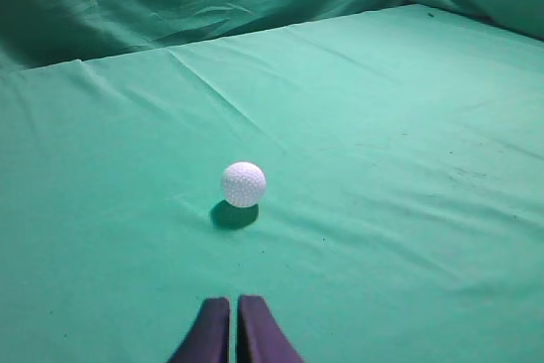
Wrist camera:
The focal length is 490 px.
Question: What is the depth value of the ball?
Answer: Estimated at 0.409 m.

Question: Check whether the ball measures more than 0.02 m from side to side.
Answer: Yes.

